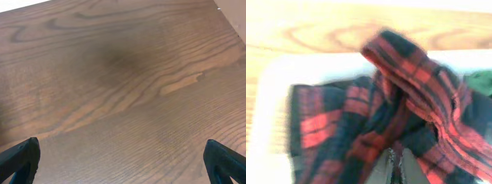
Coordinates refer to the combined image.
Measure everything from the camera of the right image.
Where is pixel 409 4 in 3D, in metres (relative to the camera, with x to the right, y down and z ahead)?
(0.091, -0.197, 0.430)

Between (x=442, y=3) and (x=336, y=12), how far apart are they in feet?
0.771

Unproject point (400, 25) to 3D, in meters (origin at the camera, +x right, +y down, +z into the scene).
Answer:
(0.065, -0.141, 0.406)

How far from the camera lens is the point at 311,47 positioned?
1.264 ft

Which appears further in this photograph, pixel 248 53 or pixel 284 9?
pixel 284 9

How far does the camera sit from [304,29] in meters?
0.402

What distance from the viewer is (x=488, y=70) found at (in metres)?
0.235

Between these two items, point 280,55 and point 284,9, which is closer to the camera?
point 280,55

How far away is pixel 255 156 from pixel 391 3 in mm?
382

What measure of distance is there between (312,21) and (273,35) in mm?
78

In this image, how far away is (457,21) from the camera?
0.411 metres

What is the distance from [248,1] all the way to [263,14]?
51 millimetres

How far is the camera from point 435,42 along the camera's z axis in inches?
15.26

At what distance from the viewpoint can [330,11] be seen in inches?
16.62

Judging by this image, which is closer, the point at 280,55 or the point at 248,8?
the point at 280,55

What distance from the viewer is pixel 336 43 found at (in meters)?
0.388

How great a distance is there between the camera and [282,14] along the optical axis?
41.8 centimetres

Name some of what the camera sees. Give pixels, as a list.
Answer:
- plaid cloth (441,100)
